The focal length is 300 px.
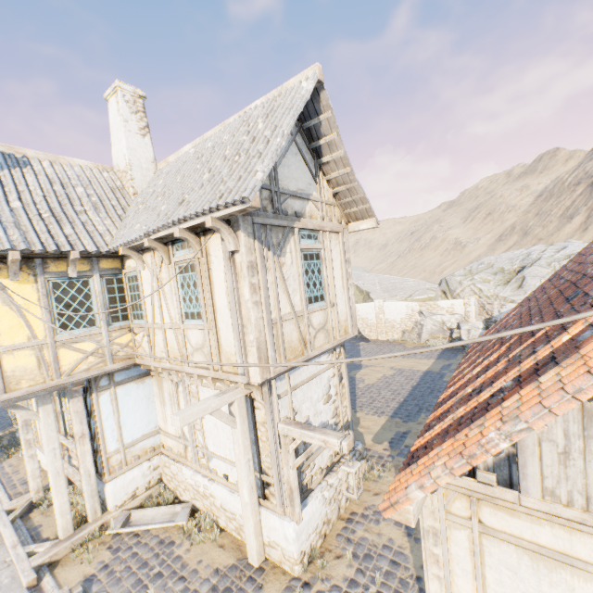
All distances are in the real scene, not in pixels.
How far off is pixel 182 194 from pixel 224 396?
433 centimetres

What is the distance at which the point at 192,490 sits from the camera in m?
7.86

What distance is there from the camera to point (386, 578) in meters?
5.59

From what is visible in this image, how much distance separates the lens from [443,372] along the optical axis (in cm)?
1549

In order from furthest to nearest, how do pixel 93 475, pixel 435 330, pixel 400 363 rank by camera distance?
pixel 435 330
pixel 400 363
pixel 93 475

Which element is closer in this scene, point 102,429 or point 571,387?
point 571,387

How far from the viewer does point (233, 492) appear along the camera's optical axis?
6.93 m

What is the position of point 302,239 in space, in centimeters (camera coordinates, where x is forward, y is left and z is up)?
(661, -13, 127)

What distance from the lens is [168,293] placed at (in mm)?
6691

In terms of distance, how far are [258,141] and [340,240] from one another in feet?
10.9

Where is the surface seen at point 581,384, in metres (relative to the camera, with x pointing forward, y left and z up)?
(2.30, -2.21, -0.68)

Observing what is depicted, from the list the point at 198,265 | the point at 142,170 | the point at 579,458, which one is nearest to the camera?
the point at 579,458

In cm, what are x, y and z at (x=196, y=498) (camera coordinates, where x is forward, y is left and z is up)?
(776, 261, -527)

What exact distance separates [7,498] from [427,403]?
1479 cm

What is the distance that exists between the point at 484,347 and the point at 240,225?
6144 mm

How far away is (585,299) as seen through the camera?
4.00 m

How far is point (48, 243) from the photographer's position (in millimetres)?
6387

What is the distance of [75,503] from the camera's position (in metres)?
8.41

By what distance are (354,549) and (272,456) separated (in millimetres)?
2682

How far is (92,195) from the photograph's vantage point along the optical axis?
8.34 m

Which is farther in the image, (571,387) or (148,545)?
(148,545)

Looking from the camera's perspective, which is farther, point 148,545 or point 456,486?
point 148,545

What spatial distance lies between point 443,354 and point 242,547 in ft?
52.3
